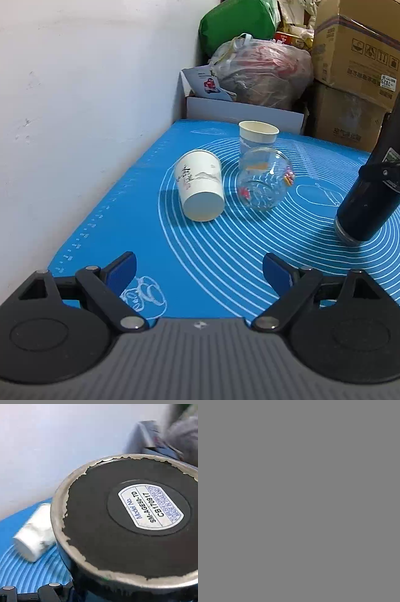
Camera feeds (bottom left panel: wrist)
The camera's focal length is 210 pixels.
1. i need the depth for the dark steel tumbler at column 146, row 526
Approximately 2.9 inches.
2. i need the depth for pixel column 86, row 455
Approximately 22.1 inches.
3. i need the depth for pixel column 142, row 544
Approximately 2.7 inches.
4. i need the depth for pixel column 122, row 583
Approximately 2.3 inches.
